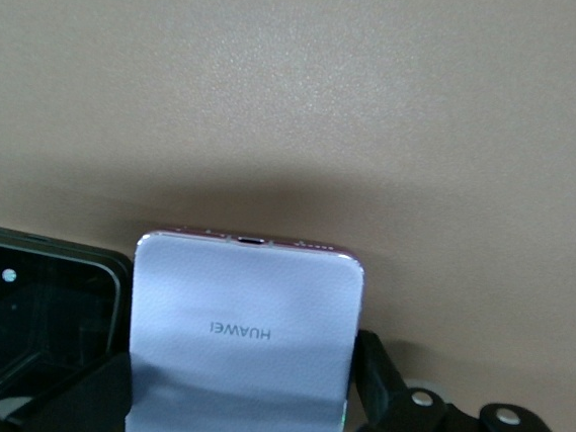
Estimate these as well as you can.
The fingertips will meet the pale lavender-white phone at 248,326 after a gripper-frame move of 0.00 meters right, 0.02 meters up and 0.04 meters back.
